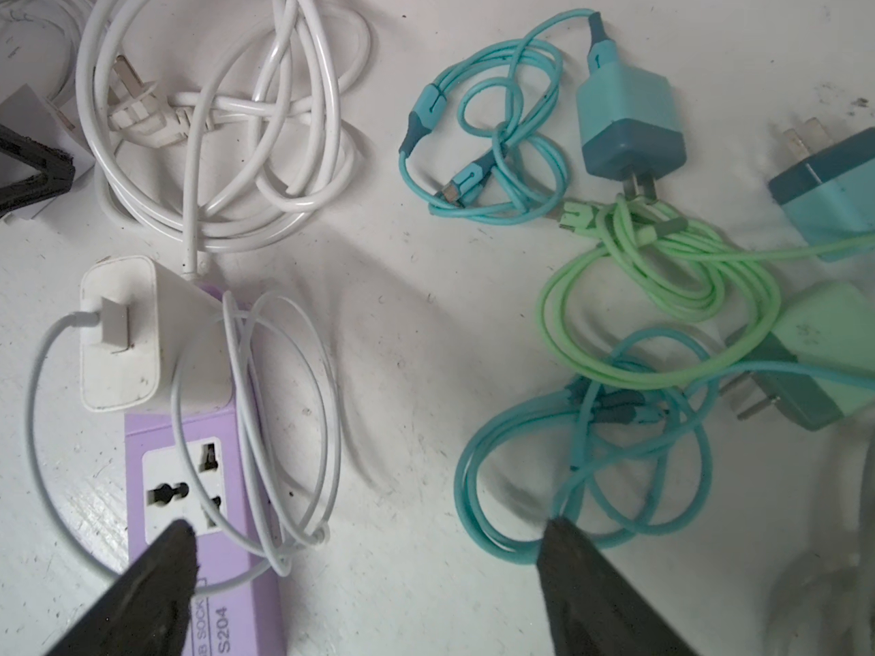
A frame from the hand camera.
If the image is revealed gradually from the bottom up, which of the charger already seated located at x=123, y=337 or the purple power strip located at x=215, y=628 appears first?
the purple power strip
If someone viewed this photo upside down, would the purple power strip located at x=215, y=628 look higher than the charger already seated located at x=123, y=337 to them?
yes
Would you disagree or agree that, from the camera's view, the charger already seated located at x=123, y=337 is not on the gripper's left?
disagree
